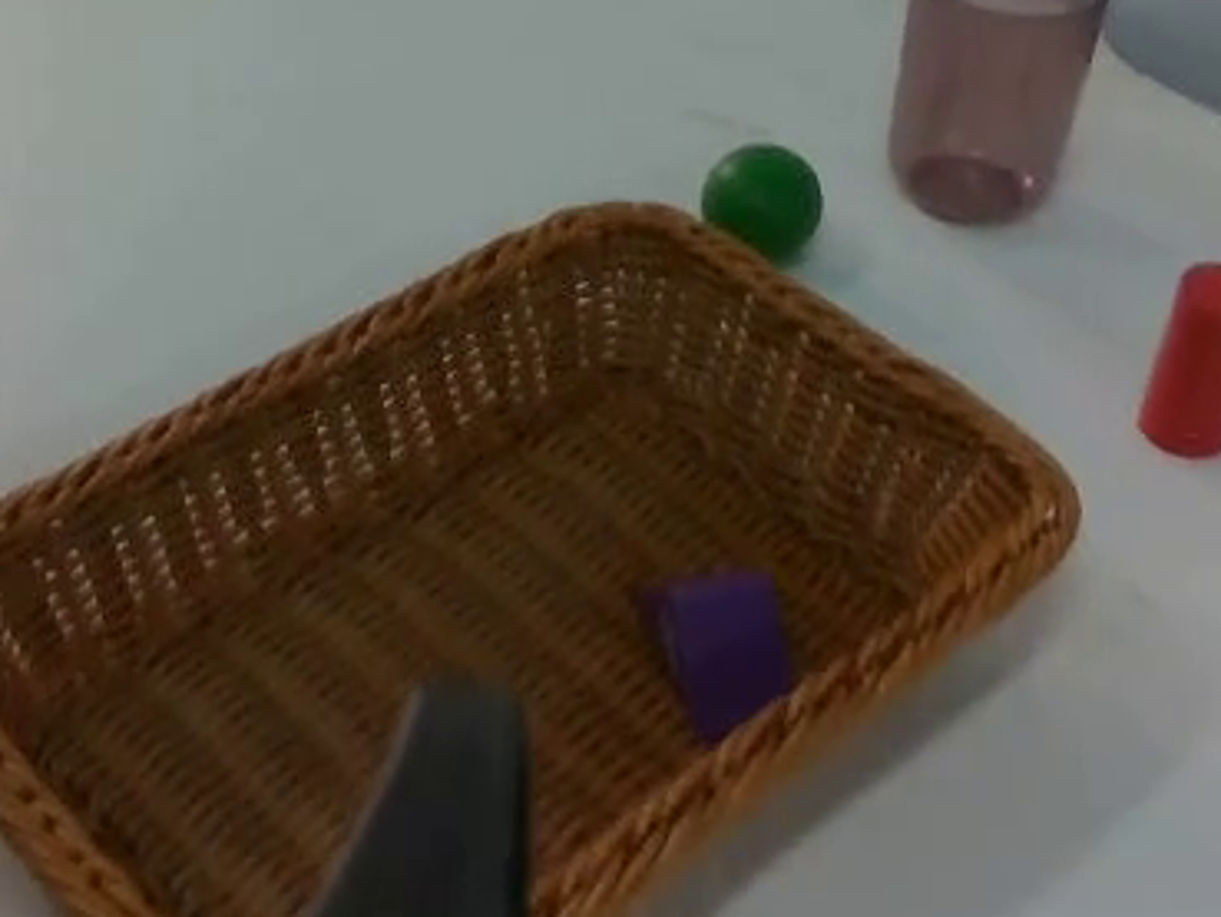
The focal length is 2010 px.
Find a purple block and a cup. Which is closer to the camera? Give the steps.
Purple block: at (716, 620), depth ≈ 55.5 cm
Cup: at (1004, 21), depth ≈ 70.9 cm
Compare the depths: 55.5 < 70.9
Answer: purple block
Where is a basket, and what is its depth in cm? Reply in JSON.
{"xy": [160, 660], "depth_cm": 57.3}
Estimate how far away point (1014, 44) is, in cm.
71.5
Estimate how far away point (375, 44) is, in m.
0.860
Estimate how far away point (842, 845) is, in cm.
53.8
